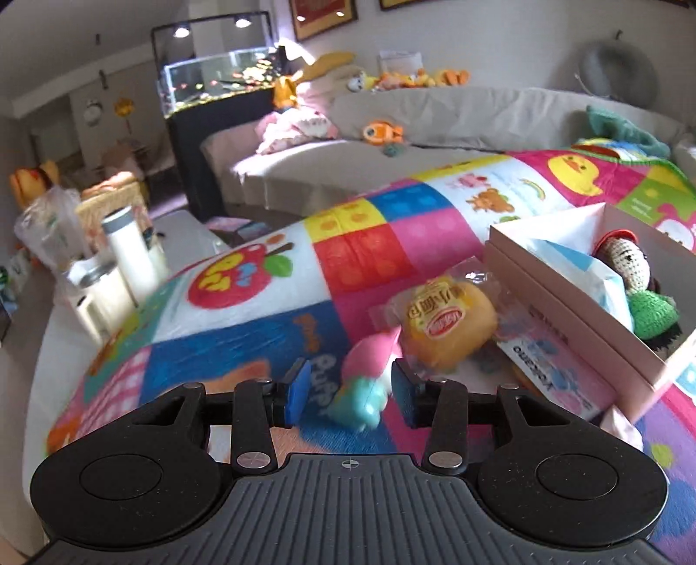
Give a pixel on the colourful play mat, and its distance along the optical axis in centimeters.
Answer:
[261, 278], 35.5 centimeters

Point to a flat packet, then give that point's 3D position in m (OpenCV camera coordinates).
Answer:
[548,361], at (0.134, 0.049, 0.186)

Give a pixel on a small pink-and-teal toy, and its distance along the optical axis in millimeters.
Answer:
[366,383], 182 millimeters

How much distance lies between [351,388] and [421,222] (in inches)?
10.68

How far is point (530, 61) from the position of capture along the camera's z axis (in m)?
0.96

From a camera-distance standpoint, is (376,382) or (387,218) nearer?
(376,382)

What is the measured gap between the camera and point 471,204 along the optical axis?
0.42 metres

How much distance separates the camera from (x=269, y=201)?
4.653 feet

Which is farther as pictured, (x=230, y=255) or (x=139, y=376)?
(x=230, y=255)

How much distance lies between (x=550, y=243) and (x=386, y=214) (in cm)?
22.6

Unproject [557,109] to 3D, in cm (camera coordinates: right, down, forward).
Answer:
(72.0, -61.8, 83.1)

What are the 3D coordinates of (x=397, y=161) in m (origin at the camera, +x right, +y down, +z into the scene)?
(0.184, -0.485, 1.175)

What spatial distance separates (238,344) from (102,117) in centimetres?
545.8

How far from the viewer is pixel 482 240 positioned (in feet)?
1.24

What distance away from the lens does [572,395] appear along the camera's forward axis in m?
0.16

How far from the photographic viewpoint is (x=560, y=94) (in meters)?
0.80

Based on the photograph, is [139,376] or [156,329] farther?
[156,329]

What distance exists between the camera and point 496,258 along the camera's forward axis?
26.7cm

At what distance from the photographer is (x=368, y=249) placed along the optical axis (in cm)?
37.4

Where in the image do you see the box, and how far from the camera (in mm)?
[566,304], 190 mm

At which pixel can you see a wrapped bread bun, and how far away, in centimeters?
(448,322), 21.3 centimeters

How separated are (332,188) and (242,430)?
1.02m
